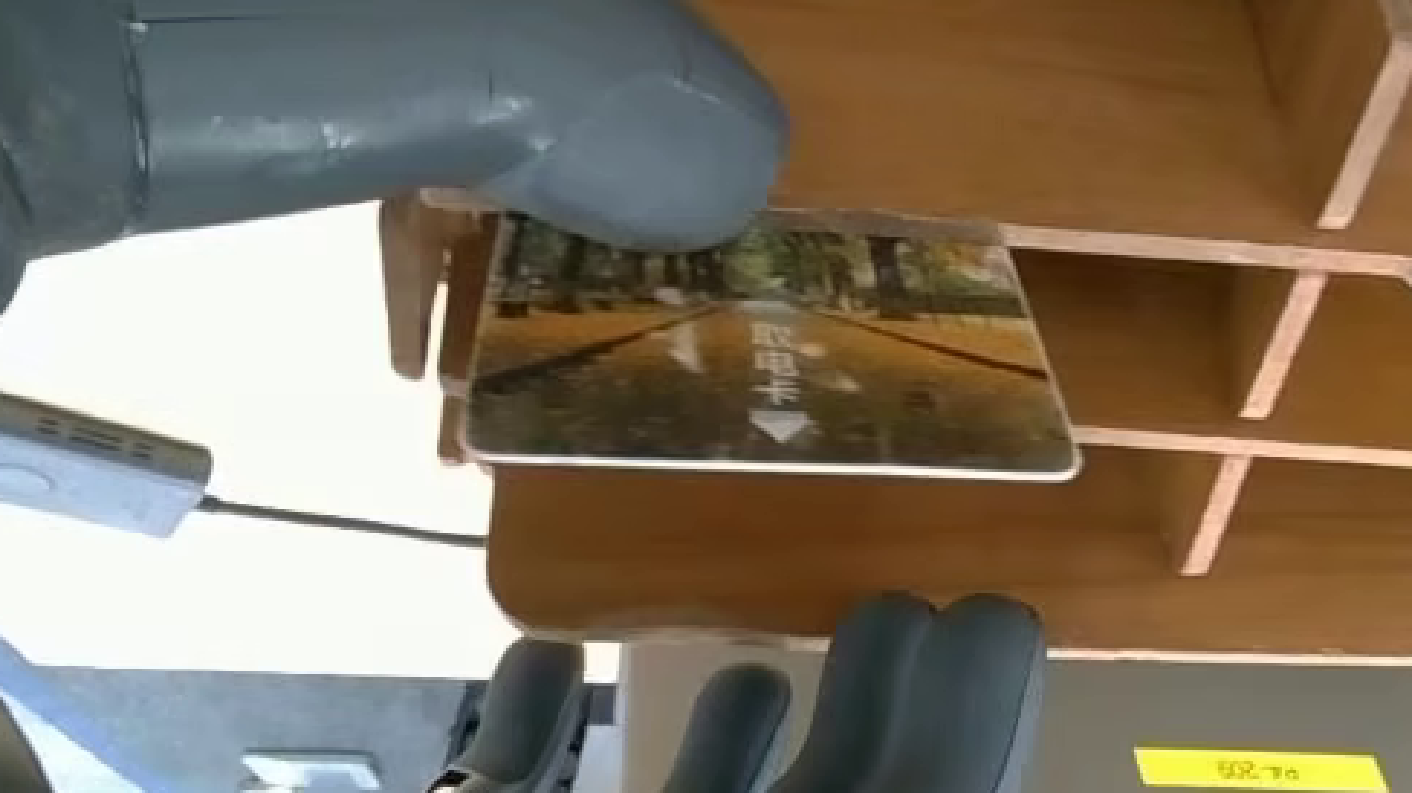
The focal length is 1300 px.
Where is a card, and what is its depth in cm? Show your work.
Location: (823, 351)
Endpoints: (478, 336), (1042, 355)
Size in the image = √((1042 - 478)² + (355 - 336)²) = 564 px
Actual size ≈ 5.5 cm
Depth = focal length × actual size / size in the image = 1300 × 5.5 / 564 = 12.7 cm
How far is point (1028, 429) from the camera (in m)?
0.119
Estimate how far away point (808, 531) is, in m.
0.181
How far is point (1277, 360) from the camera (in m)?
0.155
